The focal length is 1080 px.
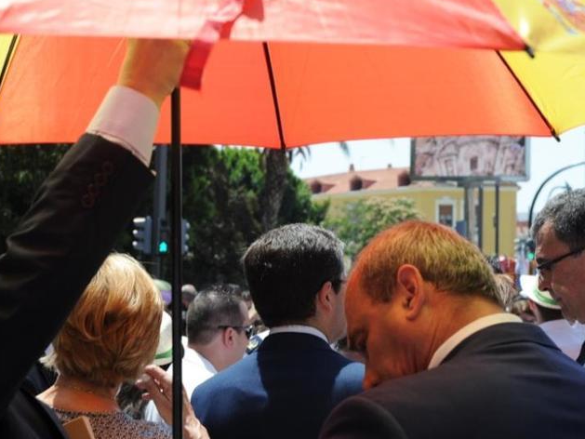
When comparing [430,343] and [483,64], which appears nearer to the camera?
[430,343]

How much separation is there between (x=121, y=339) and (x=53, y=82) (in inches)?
44.9

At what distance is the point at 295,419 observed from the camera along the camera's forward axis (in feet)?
10.9

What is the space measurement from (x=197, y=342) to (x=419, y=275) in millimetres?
3946

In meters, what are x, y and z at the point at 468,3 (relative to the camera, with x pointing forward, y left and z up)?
(2.08, -0.34, 0.42)

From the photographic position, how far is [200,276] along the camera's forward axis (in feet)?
159

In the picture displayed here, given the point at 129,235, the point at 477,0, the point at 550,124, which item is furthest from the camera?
the point at 129,235

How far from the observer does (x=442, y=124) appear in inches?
149

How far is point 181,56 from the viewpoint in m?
1.88

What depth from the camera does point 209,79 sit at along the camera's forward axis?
13.1 ft

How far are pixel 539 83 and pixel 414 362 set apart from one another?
1566 mm

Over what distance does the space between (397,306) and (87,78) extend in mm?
1908

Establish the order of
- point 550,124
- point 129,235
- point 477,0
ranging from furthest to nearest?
point 129,235
point 550,124
point 477,0

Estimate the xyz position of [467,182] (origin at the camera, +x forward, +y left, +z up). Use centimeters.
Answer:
(6398, -1032, 217)

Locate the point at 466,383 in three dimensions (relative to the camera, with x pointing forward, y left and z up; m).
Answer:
(1.98, -0.32, -0.30)

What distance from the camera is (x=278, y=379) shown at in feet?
11.2

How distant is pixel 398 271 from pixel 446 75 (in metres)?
1.58

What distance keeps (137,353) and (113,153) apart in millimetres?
1358

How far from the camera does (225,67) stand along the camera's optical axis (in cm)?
400

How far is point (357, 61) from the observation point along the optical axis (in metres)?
3.75

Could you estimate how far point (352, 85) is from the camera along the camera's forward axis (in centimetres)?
384

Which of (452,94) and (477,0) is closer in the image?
(477,0)

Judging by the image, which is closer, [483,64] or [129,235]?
[483,64]
